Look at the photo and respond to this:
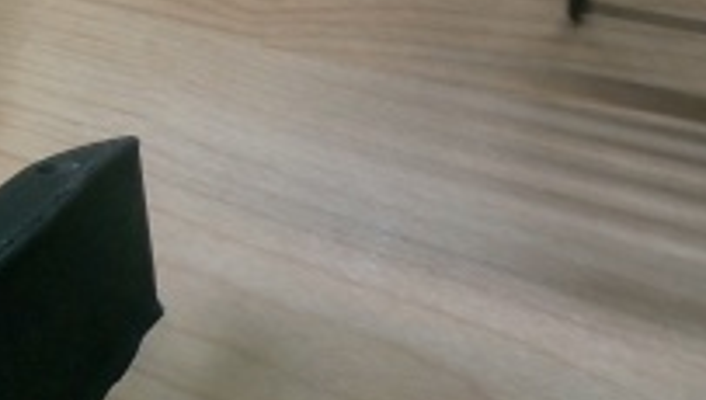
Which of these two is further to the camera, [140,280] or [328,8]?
[328,8]

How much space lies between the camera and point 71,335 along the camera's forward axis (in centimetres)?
7.4

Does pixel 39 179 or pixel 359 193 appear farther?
pixel 359 193

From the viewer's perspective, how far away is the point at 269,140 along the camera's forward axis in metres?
0.124

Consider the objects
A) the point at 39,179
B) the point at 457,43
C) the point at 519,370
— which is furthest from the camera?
the point at 457,43

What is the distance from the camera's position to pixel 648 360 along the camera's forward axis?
9.8cm

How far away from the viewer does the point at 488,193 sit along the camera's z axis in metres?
0.113

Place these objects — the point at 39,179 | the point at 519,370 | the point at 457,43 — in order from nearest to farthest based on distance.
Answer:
the point at 39,179 < the point at 519,370 < the point at 457,43

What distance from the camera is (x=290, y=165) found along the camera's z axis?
12.1cm

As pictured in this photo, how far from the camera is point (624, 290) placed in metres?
0.103

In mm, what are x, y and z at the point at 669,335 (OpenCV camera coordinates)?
(42, 18, 99)

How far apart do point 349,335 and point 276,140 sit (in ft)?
0.113

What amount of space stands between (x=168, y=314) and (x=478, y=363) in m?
0.045

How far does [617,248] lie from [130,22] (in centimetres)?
9.4

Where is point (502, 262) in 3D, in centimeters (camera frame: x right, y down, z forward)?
(2.2, 0.9, 10.8)

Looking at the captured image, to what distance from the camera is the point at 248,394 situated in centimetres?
10.7

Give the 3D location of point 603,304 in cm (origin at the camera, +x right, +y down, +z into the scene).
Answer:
(3.4, 1.4, 10.2)

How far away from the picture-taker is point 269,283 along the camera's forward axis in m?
0.113

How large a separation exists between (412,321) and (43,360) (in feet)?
0.164

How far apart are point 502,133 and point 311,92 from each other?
0.033 meters

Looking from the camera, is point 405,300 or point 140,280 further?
point 405,300

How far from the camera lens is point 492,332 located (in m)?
0.104

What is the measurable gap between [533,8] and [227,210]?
0.061 m
